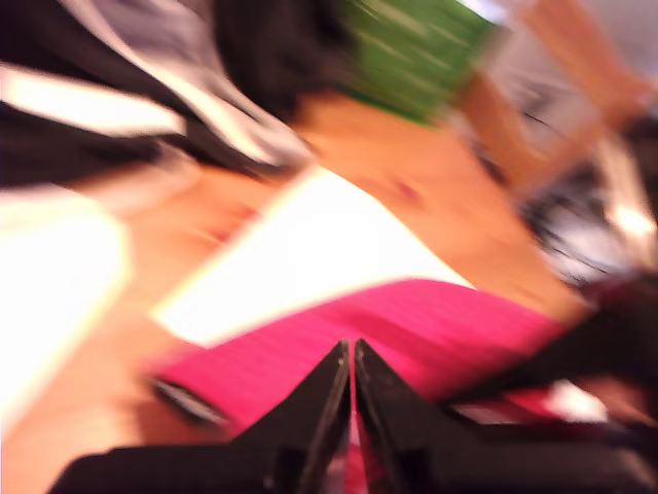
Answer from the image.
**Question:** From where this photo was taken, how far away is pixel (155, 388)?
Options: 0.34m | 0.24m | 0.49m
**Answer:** 0.24m

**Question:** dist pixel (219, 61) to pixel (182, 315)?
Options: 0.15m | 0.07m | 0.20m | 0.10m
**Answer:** 0.20m

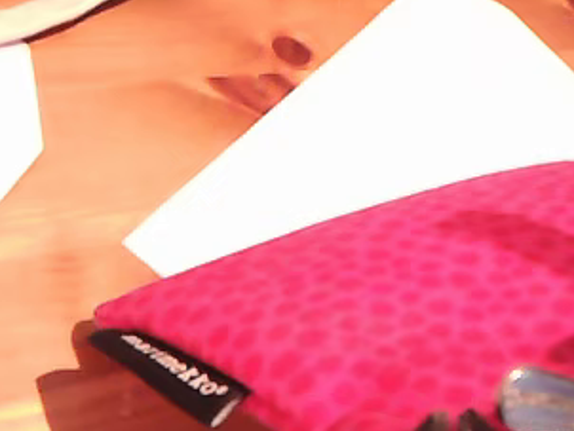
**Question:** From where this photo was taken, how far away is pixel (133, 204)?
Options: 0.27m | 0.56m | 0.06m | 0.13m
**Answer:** 0.27m

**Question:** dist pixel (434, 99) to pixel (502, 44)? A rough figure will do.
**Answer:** 0.06m.

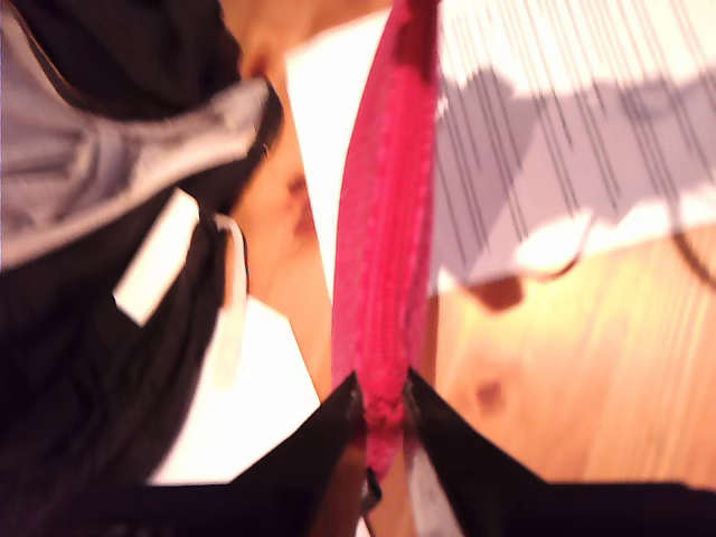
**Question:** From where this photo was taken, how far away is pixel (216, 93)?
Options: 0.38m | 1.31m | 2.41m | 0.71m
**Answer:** 0.38m

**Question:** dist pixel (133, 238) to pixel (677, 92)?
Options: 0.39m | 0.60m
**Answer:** 0.39m

